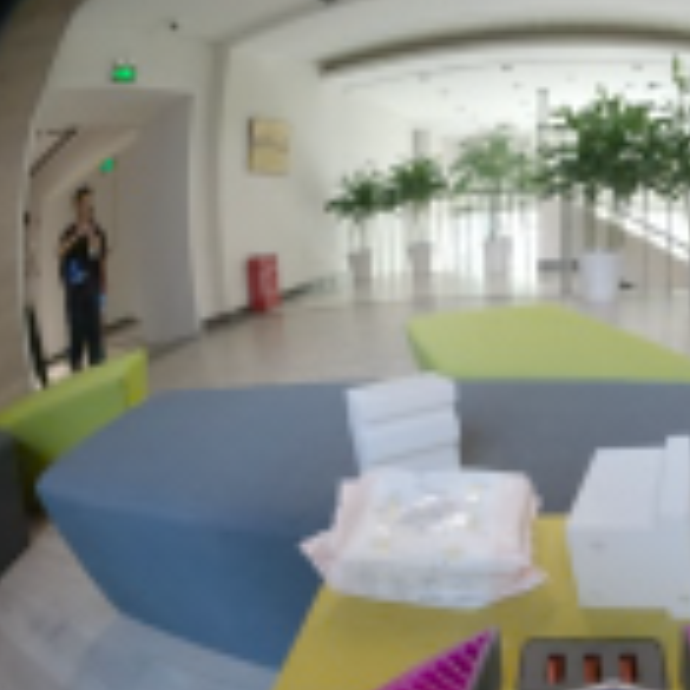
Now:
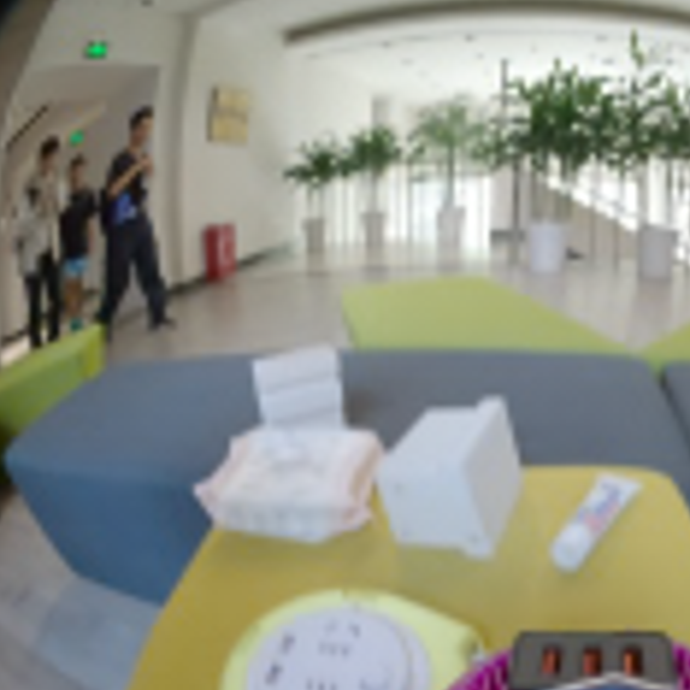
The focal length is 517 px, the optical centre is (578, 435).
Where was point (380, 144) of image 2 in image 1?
[423, 175]
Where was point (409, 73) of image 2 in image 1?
[448, 104]
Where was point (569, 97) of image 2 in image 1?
[616, 124]
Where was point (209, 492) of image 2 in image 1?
[323, 548]
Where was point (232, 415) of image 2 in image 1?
[313, 451]
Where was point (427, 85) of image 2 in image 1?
[465, 117]
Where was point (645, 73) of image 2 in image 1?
out of view
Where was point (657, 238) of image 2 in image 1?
out of view
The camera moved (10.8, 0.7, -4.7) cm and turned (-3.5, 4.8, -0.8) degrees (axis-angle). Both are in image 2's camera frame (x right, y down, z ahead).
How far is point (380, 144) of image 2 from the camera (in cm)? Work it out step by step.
Match in image 1: (423, 175)
Lens distortion: too large to triangulate
Depth ≈ 481.0 cm
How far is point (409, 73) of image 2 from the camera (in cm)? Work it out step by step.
Match in image 1: (448, 104)
Lens distortion: too large to triangulate
Depth ≈ 564.1 cm
